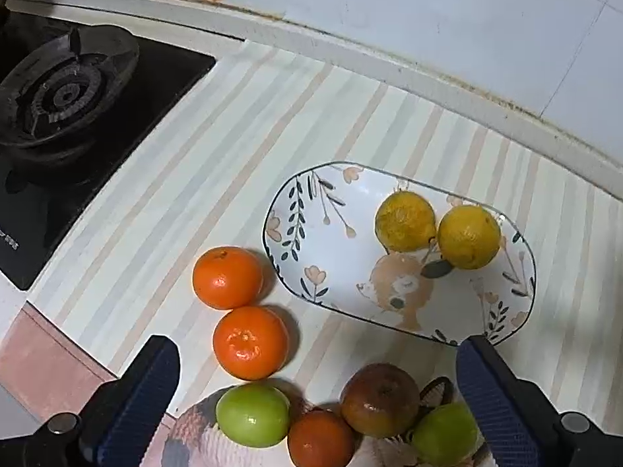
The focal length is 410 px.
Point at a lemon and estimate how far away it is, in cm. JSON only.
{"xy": [468, 233], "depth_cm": 34.9}
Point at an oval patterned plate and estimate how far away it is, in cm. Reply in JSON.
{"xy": [325, 251], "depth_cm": 39.8}
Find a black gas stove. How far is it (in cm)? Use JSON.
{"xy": [17, 138], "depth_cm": 41.9}
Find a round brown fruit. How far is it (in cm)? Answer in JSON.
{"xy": [380, 397], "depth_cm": 28.9}
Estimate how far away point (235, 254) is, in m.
0.35
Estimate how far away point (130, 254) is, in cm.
39.5
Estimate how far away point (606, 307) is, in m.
0.38
